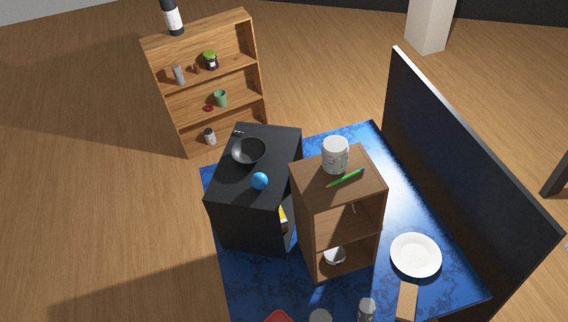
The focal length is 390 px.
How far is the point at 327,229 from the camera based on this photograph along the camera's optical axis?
1307 millimetres

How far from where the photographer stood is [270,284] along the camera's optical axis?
4.767 feet

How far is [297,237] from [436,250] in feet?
1.713

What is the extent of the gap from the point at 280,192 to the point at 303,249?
0.885 feet

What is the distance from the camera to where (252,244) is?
147.7cm

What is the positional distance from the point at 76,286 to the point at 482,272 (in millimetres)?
2185

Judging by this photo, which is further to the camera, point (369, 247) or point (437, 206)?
point (437, 206)

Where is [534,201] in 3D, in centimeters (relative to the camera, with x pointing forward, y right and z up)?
(113.7, 72.3, -11.7)

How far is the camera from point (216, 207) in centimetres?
133.1

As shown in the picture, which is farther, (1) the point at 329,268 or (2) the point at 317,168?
(1) the point at 329,268

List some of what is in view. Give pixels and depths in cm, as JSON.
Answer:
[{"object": "jar", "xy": [335, 154], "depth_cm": 109.3}, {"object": "ball", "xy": [258, 180], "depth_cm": 128.2}, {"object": "pencil", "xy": [345, 177], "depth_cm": 114.0}, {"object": "box", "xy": [406, 302], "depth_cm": 134.2}]

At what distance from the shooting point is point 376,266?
4.797ft

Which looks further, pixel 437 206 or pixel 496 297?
pixel 437 206

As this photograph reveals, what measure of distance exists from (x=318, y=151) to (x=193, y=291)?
112.1 cm

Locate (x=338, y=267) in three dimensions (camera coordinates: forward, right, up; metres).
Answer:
(1.459, 0.202, -0.395)

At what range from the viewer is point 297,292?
1.424 m

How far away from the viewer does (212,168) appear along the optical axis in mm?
1849

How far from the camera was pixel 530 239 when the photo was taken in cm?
118.4
